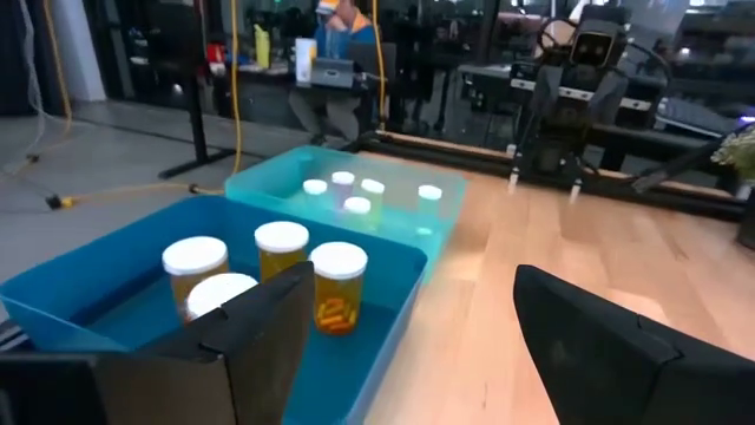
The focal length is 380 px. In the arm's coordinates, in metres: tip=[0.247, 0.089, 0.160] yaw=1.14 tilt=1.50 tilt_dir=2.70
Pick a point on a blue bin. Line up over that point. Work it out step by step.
Blue bin: at (90, 301)
Going straight down, the gripper lands: below the image
Offset right in the image ≈ -0.236 m
Offset up in the image ≈ 0.164 m
Image right, in the arm's axes = (cos(yaw), sin(yaw)) = (cos(1.14), sin(1.14)) = (0.418, 0.909)
Image up, in the arm's axes = (-sin(yaw), cos(yaw)) = (-0.909, 0.418)
Move = offset right · image right + offset up · image up = -0.236 · (0.418, 0.909) + 0.164 · (-0.909, 0.418) = (-0.248, -0.146) m
Target = tip + move = (0.247, 0.089) + (-0.248, -0.146) = (-0.001, -0.057) m
Distance to move = √((-0.248)² + (-0.146)²) = 0.288 m
Lined up to begin with (within 0.02 m)? 0.288 ≥ 0.02, so no
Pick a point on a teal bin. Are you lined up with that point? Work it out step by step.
Teal bin: at (413, 224)
Going straight down, the gripper lands: below the image
Offset right in the image ≈ 0.049 m
Offset up in the image ≈ 0.375 m
Image right, in the arm's axes = (cos(yaw), sin(yaw)) = (cos(1.14), sin(1.14)) = (0.418, 0.909)
Image up, in the arm's axes = (-sin(yaw), cos(yaw)) = (-0.909, 0.418)
Move = offset right · image right + offset up · image up = 0.049 · (0.418, 0.909) + 0.375 · (-0.909, 0.418) = (-0.320, 0.201) m
Target = tip + move = (0.247, 0.089) + (-0.320, 0.201) = (-0.073, 0.290) m
Distance to move = √((-0.320)² + 0.201²) = 0.378 m
Lined up (within 0.02 m)? 0.378 ≥ 0.02, so no
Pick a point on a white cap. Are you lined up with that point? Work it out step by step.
White cap: at (197, 253)
Going straight down, the gripper lands: below the image
Offset right in the image ≈ -0.145 m
Offset up in the image ≈ 0.169 m
Image right, in the arm's axes = (cos(yaw), sin(yaw)) = (cos(1.14), sin(1.14)) = (0.418, 0.909)
Image up, in the arm's axes = (-sin(yaw), cos(yaw)) = (-0.909, 0.418)
Move = offset right · image right + offset up · image up = -0.145 · (0.418, 0.909) + 0.169 · (-0.909, 0.418) = (-0.214, -0.061) m
Target = tip + move = (0.247, 0.089) + (-0.214, -0.061) = (0.033, 0.028) m
Distance to move = √((-0.214)² + (-0.061)²) = 0.223 m
Lined up (within 0.02 m)? 0.223 ≥ 0.02, so no
